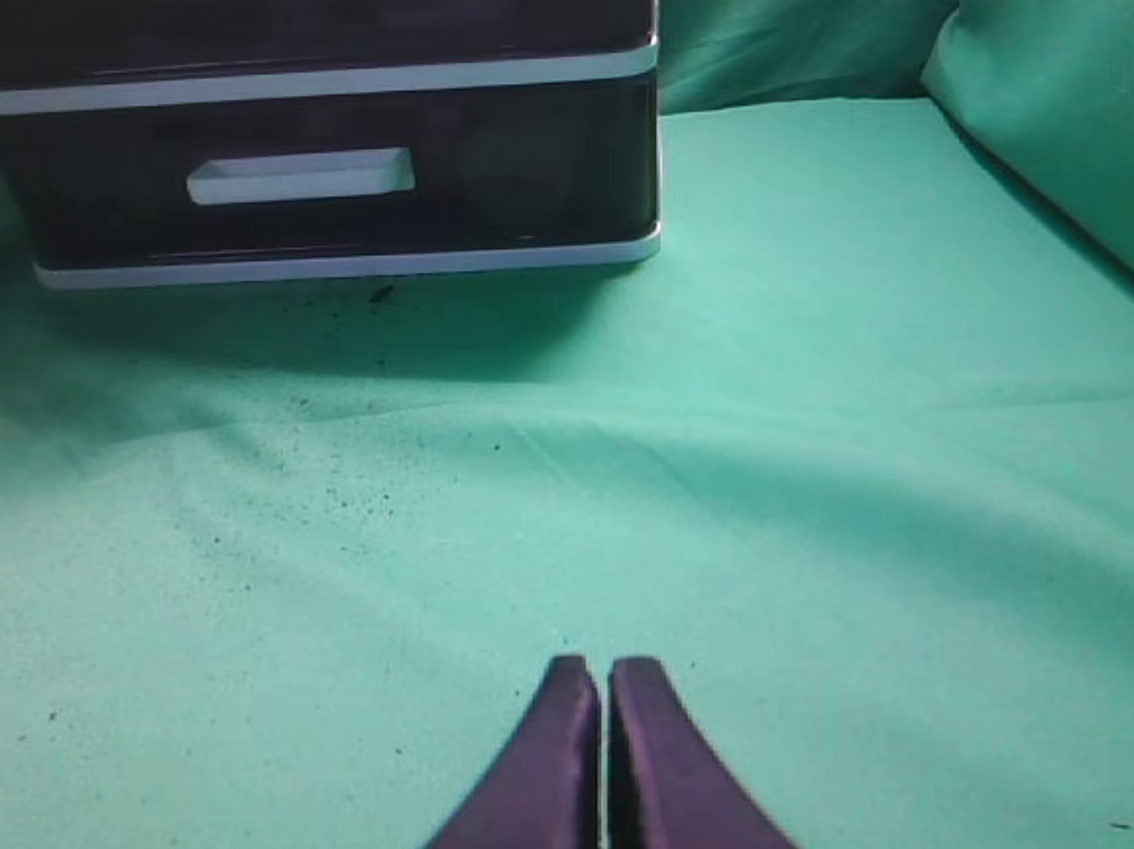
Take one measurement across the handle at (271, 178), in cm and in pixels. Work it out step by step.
Physical size: about 10.2 cm
Edges: (187, 184), (411, 169)
Apparent size = sqrt((411 - 187)^2 + (184 - 169)^2) = 225 px
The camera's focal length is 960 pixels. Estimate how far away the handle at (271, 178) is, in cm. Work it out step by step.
Depth = focal length * physical size / apparent size = 960 * 10.2 / 225 = 43.5 cm
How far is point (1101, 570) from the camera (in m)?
0.28
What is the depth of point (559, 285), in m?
0.46
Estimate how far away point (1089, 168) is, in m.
0.44
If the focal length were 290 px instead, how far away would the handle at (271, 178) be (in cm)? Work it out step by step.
Depth = focal length * physical size / apparent size = 290 * 10.2 / 225 = 13.1 cm
